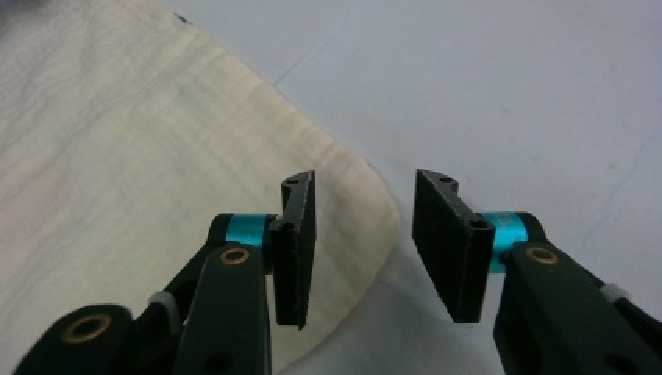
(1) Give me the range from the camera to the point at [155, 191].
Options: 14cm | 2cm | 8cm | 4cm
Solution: 14cm
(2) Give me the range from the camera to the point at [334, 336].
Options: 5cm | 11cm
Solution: 11cm
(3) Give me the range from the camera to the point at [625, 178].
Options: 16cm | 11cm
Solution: 11cm
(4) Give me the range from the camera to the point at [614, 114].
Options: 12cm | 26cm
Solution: 12cm
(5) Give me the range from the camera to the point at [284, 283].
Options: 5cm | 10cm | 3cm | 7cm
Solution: 7cm
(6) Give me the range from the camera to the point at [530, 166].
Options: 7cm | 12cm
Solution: 12cm
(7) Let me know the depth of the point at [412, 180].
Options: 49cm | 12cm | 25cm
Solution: 12cm
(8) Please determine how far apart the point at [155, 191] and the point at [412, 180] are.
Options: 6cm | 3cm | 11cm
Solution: 11cm
